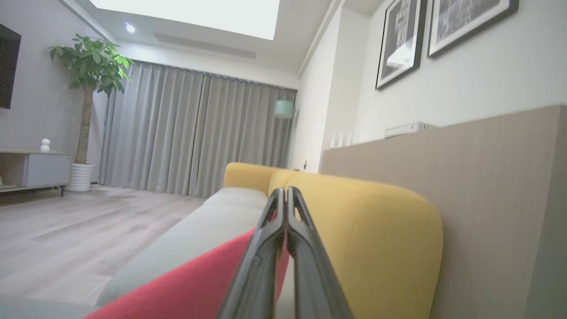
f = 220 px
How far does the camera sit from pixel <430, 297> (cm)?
approximately 58.0cm
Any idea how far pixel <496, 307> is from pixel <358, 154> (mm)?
approximately 890mm
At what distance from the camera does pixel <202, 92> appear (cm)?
approximately 356.6cm
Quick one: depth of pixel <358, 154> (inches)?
approximately 48.9in
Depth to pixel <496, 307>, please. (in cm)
approximately 45.9cm
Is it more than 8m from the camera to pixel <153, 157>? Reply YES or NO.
NO
